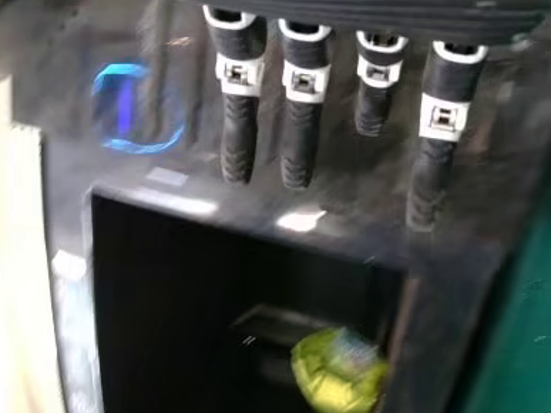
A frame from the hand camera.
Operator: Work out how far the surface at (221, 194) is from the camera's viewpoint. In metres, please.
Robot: 0.218
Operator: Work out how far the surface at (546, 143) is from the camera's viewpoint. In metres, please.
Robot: 0.173
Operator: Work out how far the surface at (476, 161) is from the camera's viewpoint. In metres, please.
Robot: 0.183
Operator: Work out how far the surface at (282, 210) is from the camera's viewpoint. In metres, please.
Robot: 0.214
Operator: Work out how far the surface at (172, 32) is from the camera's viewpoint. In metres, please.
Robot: 0.191
